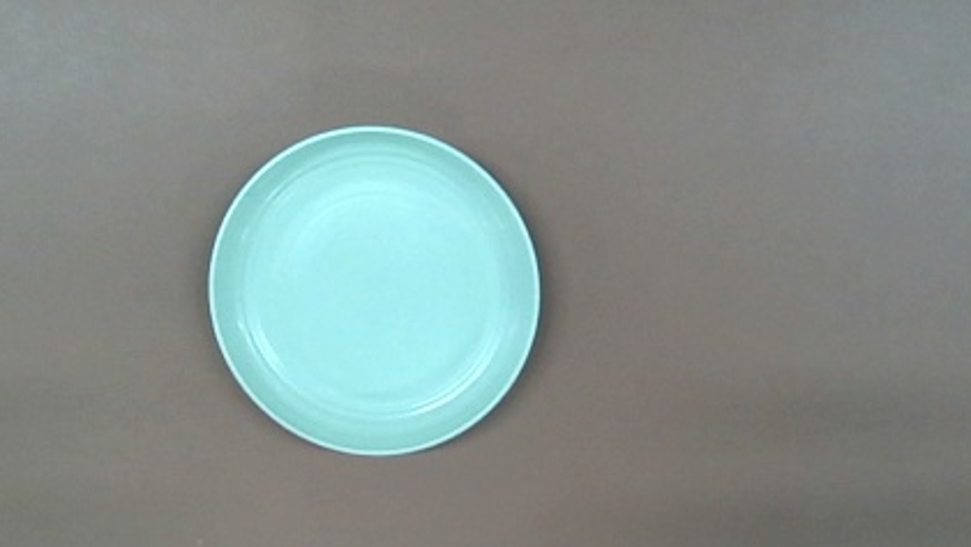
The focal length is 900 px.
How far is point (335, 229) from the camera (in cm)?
54.8
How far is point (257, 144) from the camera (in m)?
0.545
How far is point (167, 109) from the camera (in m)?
0.542
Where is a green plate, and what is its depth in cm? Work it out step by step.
Pixel: (374, 287)
Opposite edges: (208, 291), (540, 291)
Span in the image = 540 − 208 = 332 px
Physical span ≈ 20.0 cm
Distance from the camera = focal length × physical span / span in the image = 900 × 20.0 / 332 = 54.2 cm
